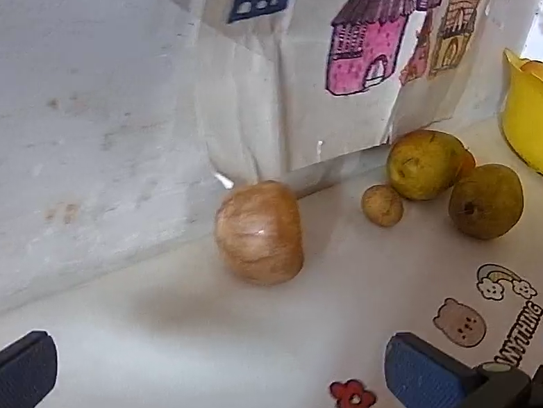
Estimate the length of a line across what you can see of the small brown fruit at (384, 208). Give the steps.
Actual size ≈ 3.0 cm
Endpoints: (365, 189), (398, 222)
Apparent size = √((398 − 365)² + (222 − 189)²) = 47 px
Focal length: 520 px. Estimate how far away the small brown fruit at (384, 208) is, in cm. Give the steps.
Distance from the camera = focal length × actual size ÷ apparent size = 520 × 3.0 ÷ 47 = 33.2 cm
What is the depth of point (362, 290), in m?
0.272
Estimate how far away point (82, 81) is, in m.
0.181
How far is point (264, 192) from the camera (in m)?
0.240
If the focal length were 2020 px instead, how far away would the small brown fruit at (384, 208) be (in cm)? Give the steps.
Distance from the camera = focal length × actual size ÷ apparent size = 2020 × 3.0 ÷ 47 = 128.9 cm
